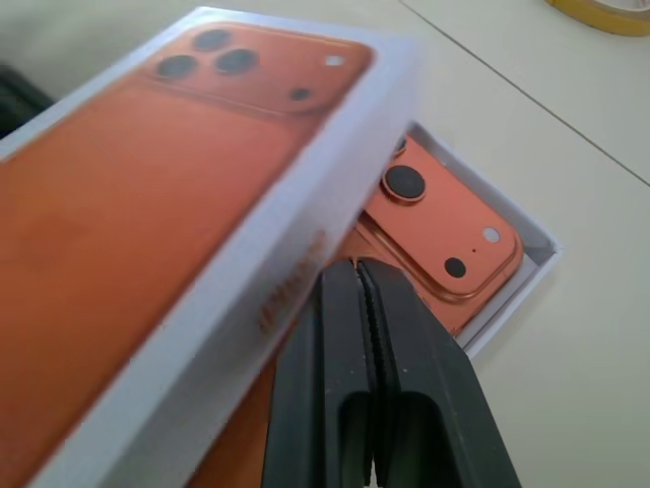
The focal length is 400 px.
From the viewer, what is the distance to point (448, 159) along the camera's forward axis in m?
0.176

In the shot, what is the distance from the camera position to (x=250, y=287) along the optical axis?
75 millimetres

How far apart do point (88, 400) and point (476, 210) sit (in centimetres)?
13.1

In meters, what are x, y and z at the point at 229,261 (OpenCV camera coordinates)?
(-0.017, 0.003, 0.076)

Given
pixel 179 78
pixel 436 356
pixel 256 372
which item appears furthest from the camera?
pixel 179 78

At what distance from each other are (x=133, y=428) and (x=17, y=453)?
0.065 feet

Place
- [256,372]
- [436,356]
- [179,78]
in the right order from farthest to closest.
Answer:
[179,78] > [256,372] > [436,356]

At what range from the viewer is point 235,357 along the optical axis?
79 millimetres

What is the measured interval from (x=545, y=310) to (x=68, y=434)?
150mm

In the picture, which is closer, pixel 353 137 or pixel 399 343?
pixel 399 343

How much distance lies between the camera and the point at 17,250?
3.38 inches

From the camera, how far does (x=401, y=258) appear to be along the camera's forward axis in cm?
13.5

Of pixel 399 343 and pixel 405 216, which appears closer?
pixel 399 343

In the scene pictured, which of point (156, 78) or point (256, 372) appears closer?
point (256, 372)

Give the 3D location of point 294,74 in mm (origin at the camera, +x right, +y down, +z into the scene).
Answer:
(-7, -47, 110)

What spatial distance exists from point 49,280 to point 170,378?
36mm

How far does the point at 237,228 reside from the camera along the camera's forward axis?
80mm

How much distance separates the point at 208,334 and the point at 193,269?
0.043 feet

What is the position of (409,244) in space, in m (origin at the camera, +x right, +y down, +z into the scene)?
(0.030, 0.000, 0.135)

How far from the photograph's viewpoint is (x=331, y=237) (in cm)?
10.0

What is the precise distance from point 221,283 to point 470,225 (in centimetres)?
10.0

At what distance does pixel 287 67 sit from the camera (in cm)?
11.2

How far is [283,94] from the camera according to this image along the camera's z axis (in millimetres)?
106
